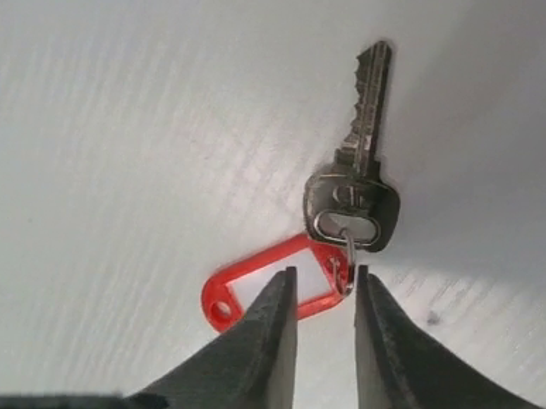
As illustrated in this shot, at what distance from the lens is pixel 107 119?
176 mm

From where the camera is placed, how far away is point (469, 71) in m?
0.136

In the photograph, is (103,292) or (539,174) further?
(103,292)

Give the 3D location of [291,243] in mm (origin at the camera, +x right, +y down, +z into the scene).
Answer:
(5, 11, 167)

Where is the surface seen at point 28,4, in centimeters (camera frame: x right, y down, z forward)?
(-6.6, -5.4, 17.4)

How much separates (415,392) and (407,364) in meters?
0.011

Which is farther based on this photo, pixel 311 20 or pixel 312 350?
pixel 312 350

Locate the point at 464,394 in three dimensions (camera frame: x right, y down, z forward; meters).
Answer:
(0.025, 0.025, 0.076)

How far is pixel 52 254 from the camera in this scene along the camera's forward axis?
20.2cm

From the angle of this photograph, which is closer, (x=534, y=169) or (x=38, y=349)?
(x=534, y=169)

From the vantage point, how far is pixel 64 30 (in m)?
0.172

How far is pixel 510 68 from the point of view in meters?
0.133

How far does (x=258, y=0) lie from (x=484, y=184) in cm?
7.0

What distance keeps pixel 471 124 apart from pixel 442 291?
4.5 centimetres

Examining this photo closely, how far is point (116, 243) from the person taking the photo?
0.191m

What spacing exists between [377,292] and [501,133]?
1.90 inches

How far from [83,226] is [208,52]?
2.79 inches

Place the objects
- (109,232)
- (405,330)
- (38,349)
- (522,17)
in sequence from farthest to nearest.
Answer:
(38,349), (109,232), (522,17), (405,330)

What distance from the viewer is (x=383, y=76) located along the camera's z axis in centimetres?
14.4

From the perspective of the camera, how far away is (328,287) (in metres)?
0.168

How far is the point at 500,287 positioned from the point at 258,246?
66 mm

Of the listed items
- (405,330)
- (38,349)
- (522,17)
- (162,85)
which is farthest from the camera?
(38,349)

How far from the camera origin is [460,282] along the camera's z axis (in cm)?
15.4
